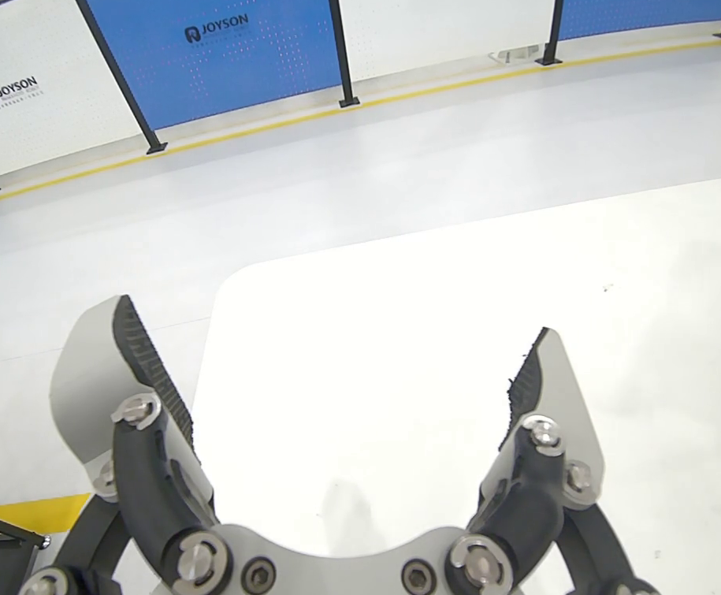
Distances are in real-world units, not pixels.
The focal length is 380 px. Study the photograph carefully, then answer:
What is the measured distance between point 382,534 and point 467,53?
3050 millimetres

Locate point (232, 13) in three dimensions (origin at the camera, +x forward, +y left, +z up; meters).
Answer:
(2.113, 0.730, 1.621)

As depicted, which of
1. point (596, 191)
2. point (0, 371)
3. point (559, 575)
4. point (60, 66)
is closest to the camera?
point (559, 575)

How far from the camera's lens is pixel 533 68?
2.639 m

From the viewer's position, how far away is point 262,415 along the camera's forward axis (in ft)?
0.993

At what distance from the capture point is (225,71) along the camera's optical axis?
228.5 cm

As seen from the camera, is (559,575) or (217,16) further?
(217,16)

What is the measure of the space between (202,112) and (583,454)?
280.8cm

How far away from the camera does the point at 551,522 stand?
2.82 inches

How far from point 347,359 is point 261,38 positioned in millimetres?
2553

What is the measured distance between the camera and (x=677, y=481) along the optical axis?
234 millimetres

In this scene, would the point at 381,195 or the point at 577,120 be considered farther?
the point at 577,120

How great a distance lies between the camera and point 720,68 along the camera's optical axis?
2.320 metres

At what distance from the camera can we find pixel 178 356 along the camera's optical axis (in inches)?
48.19

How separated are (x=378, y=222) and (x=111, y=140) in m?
1.904

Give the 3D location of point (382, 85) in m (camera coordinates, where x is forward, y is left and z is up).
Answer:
(2.656, -0.152, 1.464)

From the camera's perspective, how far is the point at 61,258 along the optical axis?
5.611ft

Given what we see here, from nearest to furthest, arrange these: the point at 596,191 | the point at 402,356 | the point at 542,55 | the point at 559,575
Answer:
the point at 559,575 < the point at 402,356 < the point at 596,191 < the point at 542,55

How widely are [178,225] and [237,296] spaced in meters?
1.604

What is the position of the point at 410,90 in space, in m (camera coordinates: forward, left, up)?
(2.631, -0.343, 1.413)

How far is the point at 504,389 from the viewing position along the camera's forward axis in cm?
29.4

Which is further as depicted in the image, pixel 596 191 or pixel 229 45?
pixel 229 45

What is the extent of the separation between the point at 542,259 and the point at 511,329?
0.327 feet
